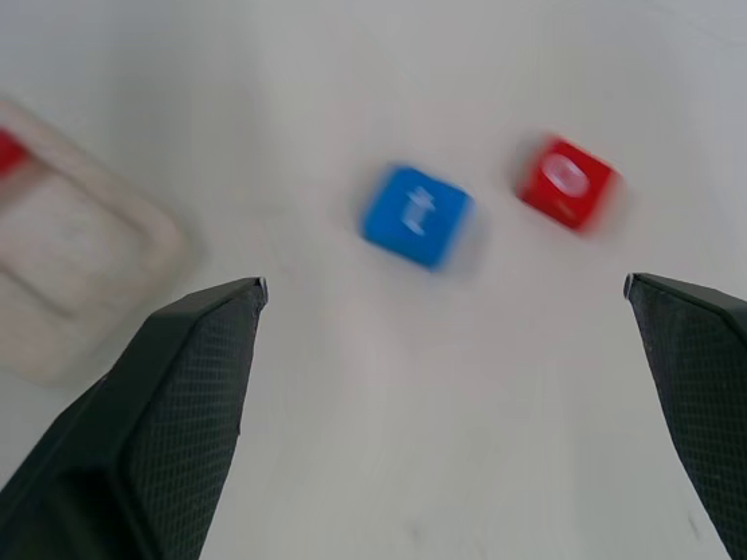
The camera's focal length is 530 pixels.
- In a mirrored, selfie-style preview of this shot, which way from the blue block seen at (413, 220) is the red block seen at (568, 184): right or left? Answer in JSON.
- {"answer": "left"}
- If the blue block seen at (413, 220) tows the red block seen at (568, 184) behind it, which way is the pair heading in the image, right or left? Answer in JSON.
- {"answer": "left"}
